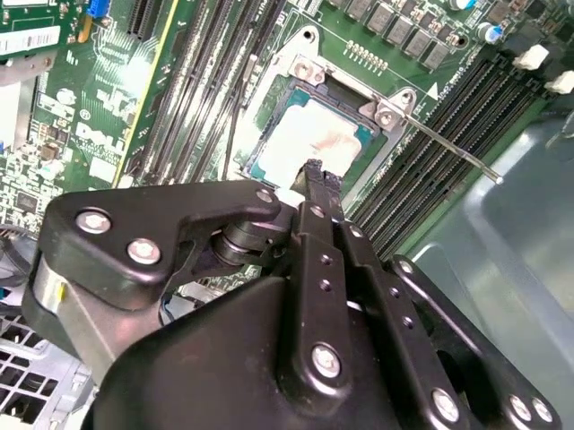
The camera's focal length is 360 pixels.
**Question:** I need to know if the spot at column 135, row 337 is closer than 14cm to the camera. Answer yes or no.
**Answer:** yes

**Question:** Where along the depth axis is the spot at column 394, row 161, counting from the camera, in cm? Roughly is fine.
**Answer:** 19

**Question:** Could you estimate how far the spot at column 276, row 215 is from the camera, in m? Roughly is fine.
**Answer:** 0.11

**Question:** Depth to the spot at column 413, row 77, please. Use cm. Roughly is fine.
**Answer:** 17

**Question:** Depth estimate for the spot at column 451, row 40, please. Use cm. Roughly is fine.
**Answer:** 16

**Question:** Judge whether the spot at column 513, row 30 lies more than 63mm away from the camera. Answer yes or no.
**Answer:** yes

